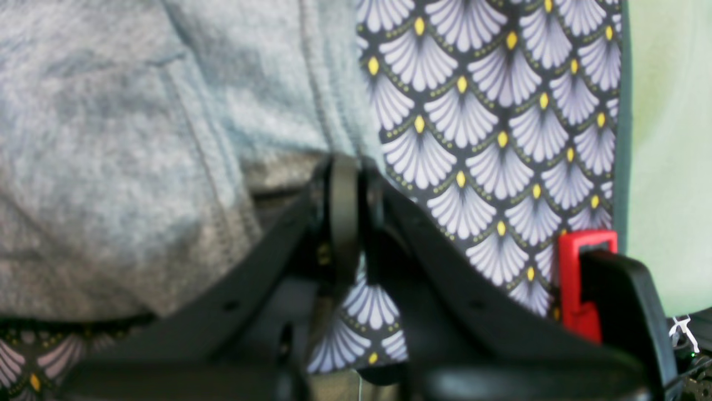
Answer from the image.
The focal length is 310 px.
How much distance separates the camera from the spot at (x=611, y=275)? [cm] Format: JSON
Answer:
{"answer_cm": 13.5}
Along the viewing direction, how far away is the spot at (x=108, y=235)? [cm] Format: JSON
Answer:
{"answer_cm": 9.3}
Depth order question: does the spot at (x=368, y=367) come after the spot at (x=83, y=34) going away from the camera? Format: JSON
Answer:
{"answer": true}
